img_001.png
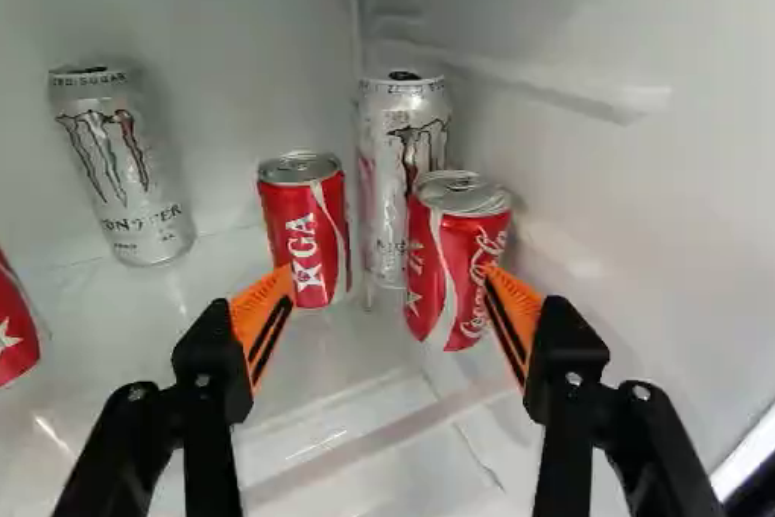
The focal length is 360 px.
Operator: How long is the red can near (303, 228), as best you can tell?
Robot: I make the red can near (303, 228) about 0.111 meters.
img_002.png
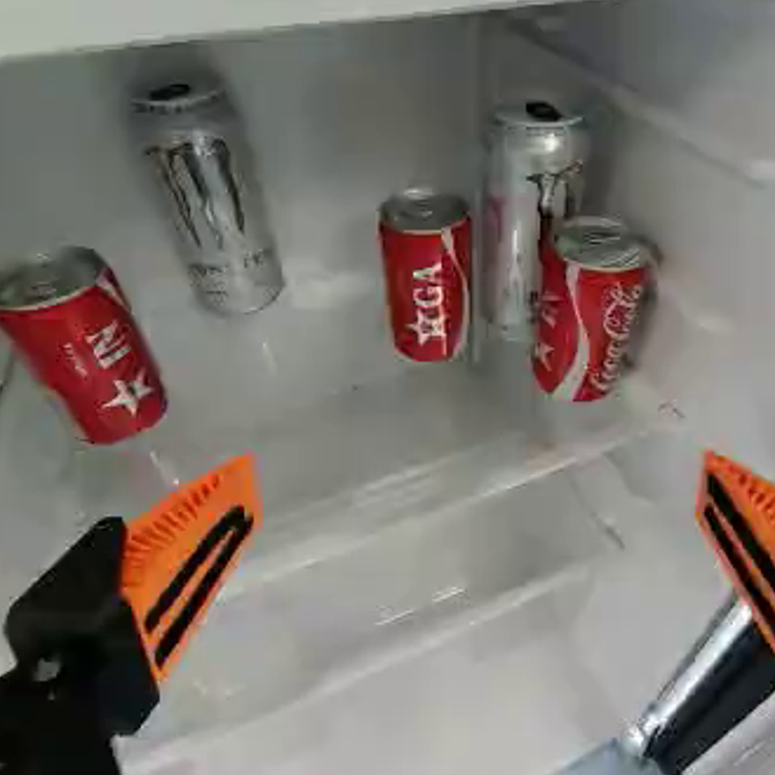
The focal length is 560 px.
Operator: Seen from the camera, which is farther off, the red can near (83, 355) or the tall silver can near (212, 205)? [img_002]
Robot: The tall silver can, it's more distant.
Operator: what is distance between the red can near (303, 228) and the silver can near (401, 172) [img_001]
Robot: My estimate is 0.072 meters.
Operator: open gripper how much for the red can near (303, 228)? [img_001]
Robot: Around 0.051 meters, I'd say.
